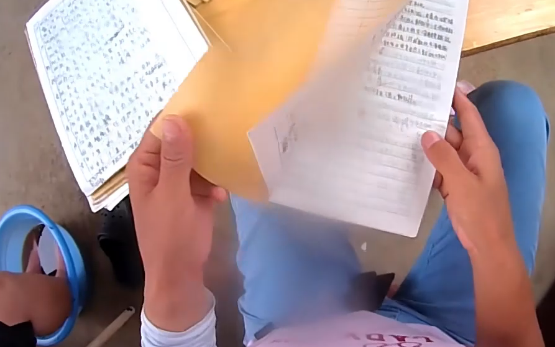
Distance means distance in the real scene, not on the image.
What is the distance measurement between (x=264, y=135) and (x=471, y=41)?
0.232 meters

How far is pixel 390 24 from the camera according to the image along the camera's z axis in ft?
1.015

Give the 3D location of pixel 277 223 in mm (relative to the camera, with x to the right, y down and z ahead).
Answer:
(0, 58, 447)

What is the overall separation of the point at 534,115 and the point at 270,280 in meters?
0.374

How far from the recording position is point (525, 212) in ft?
1.155

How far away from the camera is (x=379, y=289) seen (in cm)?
52.4

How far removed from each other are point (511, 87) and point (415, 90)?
15.3 cm

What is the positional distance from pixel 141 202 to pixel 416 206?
22.4cm

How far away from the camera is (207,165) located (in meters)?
0.249

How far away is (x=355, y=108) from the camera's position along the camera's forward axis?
12.14 inches

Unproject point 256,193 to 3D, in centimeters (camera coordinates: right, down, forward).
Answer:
(-1.5, 1.4, 27.0)

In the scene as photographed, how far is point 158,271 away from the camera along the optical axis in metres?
0.253

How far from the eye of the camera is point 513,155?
344mm

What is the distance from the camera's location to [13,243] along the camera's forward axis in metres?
0.896

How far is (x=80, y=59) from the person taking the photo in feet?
1.203

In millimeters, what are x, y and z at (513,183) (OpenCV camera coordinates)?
(247, 10, 344)
